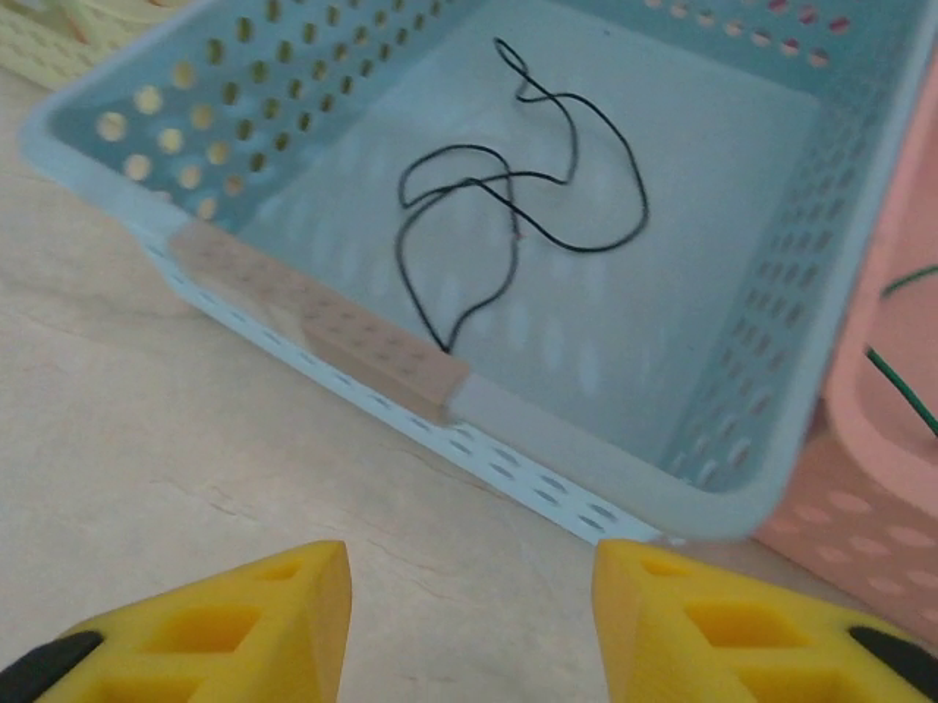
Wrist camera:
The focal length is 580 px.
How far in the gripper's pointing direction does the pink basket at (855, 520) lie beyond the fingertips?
Approx. 42 mm
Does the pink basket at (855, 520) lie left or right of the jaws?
Right
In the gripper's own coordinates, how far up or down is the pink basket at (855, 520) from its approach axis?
Down: 28 mm
